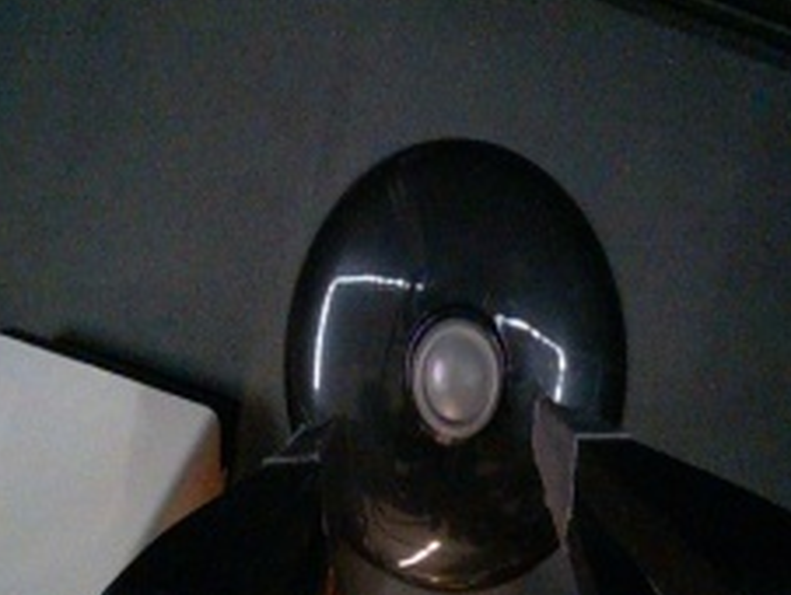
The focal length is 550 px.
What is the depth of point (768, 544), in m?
0.077
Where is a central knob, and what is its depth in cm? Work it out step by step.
Position in the image: (453, 369)
Opposite edges: (407, 379), (502, 379)
Apparent span = 502 - 407 = 95 px
Real span ~ 2.8 cm
Depth = focal length * real span / apparent span = 550 * 2.8 / 95 = 16.2 cm
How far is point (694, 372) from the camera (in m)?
0.177
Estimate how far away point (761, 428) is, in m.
0.176
